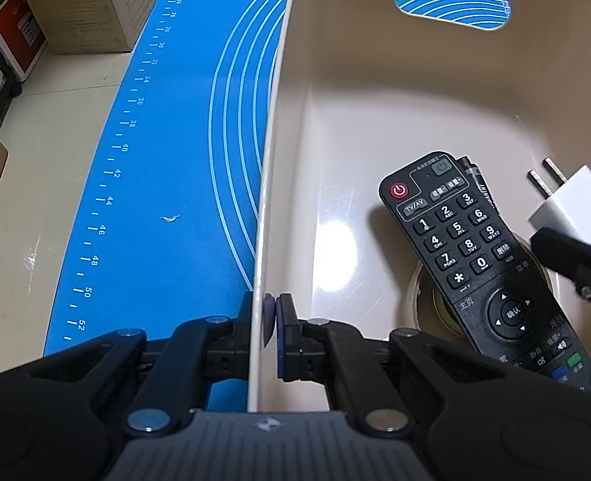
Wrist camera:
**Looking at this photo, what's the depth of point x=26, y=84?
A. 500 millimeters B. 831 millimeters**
B

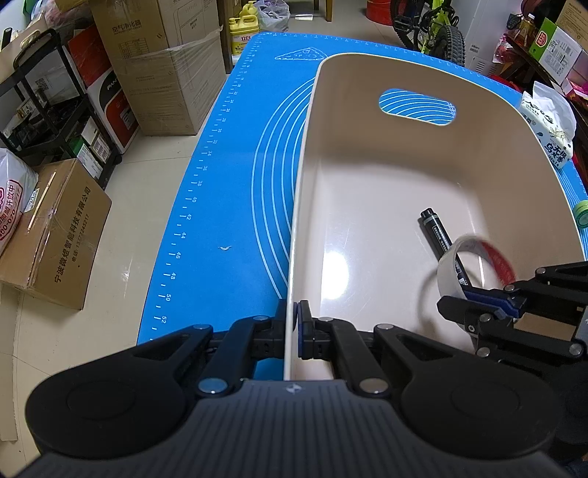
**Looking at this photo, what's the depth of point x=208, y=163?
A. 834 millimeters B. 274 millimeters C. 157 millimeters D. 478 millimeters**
B

